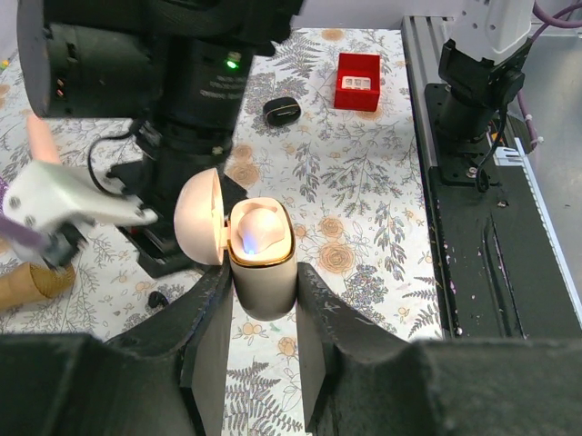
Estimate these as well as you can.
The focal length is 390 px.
### What distance separates point (440, 212) from point (496, 213)? Measure in centimeters. Roughly is fine.
Roughly 7 centimeters in a straight line.

### Not the pixel distance, the real one: how far is point (198, 393) from point (133, 114)? Measure in centimeters. Roughly is fine.
Just about 17 centimeters.

### How far away from the viewer does point (133, 114) sit? Measure in centimeters. Roughly is fine.
Its depth is about 20 centimeters.

### Hey, which is nearer the camera, point (489, 135) or point (298, 69)?
That would be point (489, 135).

### Estimate the distance from the camera to point (198, 393). Measure in centimeters. Roughly is fine.
7 centimeters from the camera.

### Please give distance of point (298, 69) from point (271, 149). Measure in centimeters. Roughly is fine.
Close to 19 centimeters.

